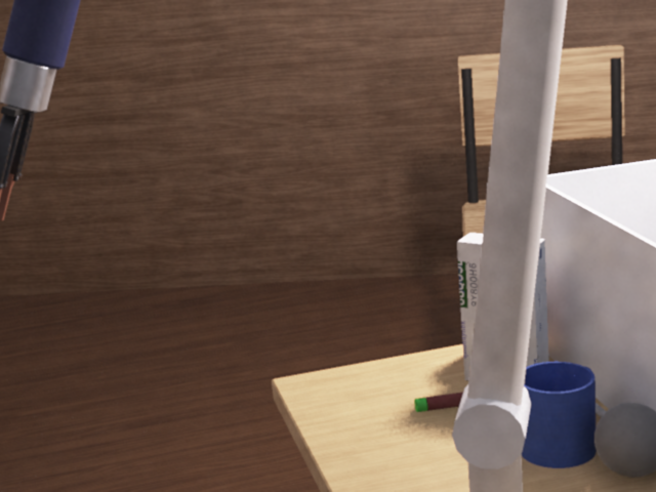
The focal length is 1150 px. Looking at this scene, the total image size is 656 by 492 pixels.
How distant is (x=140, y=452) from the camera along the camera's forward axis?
2.847 m

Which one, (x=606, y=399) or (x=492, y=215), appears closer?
(x=492, y=215)

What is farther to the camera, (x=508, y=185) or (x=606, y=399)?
(x=606, y=399)

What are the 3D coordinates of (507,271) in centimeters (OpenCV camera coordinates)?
(14.3, 2.0, 90.6)

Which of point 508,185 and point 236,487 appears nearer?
point 508,185

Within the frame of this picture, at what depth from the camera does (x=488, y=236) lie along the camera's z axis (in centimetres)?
90.9

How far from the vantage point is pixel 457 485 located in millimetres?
1138

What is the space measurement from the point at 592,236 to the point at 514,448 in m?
0.373

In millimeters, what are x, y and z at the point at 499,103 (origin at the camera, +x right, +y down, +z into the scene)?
(132, -110, 877)

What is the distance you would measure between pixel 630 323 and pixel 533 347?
0.515 ft

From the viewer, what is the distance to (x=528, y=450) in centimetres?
116.6

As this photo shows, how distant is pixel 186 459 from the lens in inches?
109.77

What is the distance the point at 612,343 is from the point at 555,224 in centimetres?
17.4

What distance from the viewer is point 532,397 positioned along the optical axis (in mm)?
1141

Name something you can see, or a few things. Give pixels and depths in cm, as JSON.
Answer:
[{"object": "ball", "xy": [631, 440], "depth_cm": 108.5}, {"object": "mug", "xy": [560, 415], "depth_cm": 113.4}]

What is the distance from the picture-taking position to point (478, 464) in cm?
95.4

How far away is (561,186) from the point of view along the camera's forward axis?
4.599ft

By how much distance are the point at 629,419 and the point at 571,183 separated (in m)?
0.395
